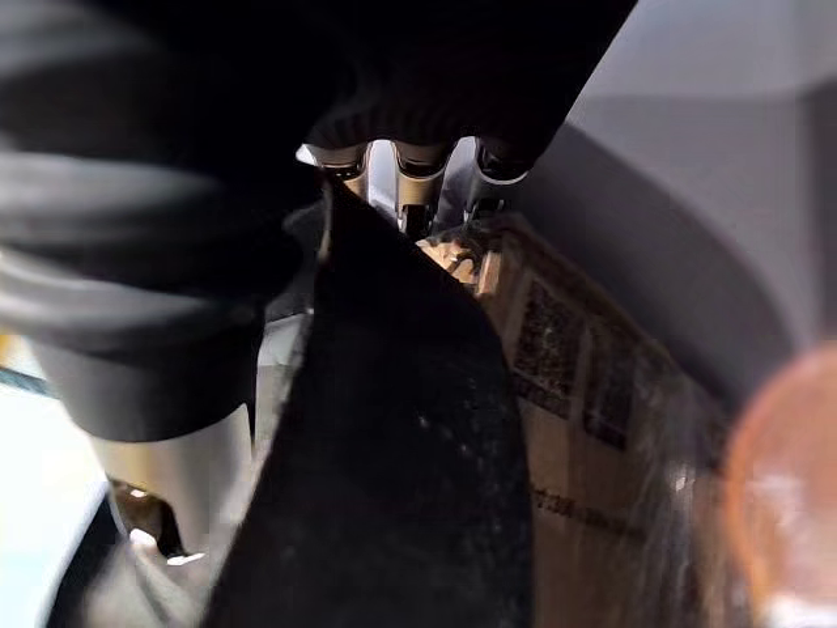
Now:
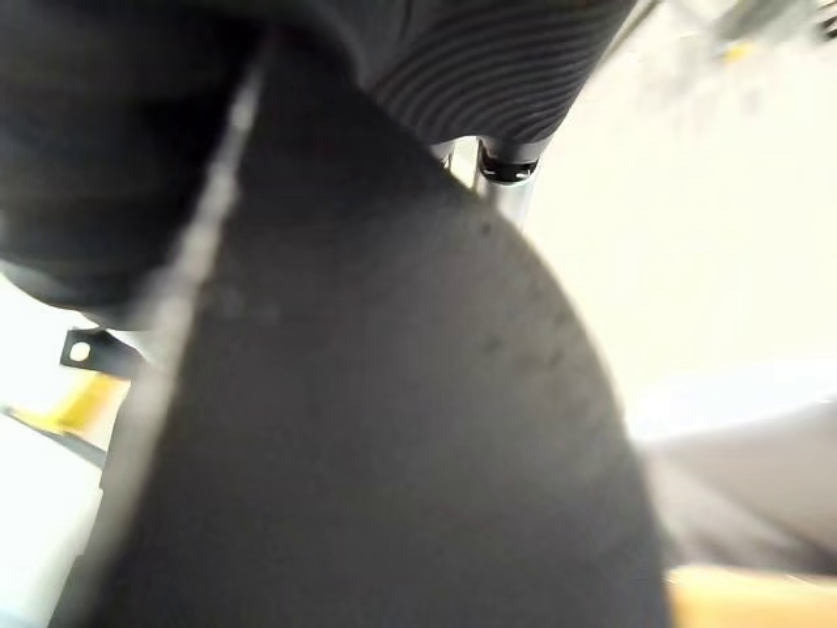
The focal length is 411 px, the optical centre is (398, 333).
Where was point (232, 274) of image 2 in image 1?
moved
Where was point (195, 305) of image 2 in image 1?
moved
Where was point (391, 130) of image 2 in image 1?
moved
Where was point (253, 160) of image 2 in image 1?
moved
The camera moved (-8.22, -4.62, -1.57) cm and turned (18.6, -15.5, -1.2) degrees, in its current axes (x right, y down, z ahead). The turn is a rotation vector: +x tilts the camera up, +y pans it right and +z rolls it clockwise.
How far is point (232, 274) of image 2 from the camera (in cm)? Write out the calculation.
In image 1: it moved, so can't triangulate
Estimated depth ≈ 4.5 cm
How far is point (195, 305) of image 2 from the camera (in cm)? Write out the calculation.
In image 1: it moved, so can't triangulate
Estimated depth ≈ 4.1 cm
